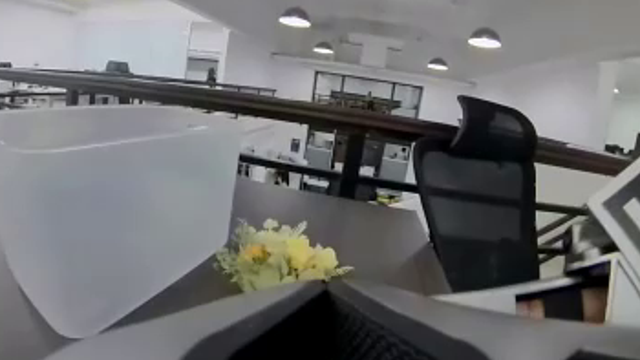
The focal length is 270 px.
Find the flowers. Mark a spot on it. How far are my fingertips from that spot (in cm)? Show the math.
Where the fingertips would meet: at (335, 272), depth ≈ 11.0 cm
Flowers: at (280, 256), depth ≈ 35.3 cm
Forward = object depth − fingertip depth = 35.3 − 11.0 = 24.3 cm
Right of the fingertips ≈ -5.6 cm
Down from the fingertips ≈ 9.6 cm
Distance = √(forward² + right² + down²) = √(24.3² + (-5.6)² + 9.6²) = 26.7 cm
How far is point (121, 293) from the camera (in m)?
0.268
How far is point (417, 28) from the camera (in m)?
5.757
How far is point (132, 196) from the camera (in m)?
0.267
